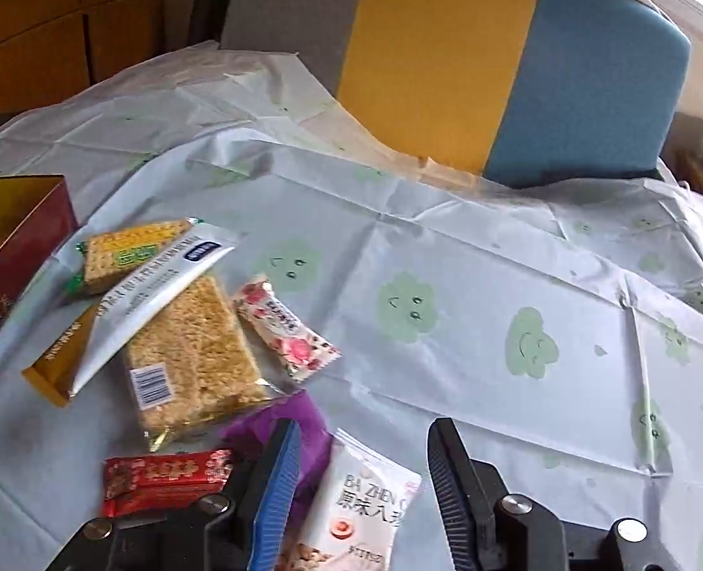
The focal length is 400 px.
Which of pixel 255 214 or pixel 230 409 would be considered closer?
pixel 230 409

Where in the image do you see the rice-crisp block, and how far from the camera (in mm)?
[198, 355], 209 mm

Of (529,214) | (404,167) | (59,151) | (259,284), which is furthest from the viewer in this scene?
(404,167)

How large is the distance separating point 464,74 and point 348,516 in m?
0.847

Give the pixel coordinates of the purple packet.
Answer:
(301, 420)

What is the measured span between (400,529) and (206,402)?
0.398ft

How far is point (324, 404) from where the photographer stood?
222 millimetres

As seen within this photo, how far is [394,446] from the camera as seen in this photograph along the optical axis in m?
0.209

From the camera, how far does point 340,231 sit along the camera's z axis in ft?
1.079

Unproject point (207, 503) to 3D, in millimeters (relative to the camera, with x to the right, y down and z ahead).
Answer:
(-32, 46, 73)

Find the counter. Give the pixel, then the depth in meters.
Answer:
(503, 258), 0.334 meters

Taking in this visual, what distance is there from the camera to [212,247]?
0.855 feet

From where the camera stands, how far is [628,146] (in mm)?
676

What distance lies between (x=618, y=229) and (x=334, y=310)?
23.94 inches

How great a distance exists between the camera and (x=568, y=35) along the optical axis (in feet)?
2.033

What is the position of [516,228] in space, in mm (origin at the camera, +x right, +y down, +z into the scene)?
(164, -59, 372)

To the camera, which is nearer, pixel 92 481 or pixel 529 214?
pixel 92 481

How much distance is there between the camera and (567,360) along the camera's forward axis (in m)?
0.266

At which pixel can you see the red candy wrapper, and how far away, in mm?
(164,477), 160 mm

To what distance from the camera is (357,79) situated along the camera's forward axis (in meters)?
0.831

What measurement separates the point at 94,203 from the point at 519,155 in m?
0.795

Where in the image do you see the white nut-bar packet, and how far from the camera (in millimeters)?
(354, 537), 147 millimeters
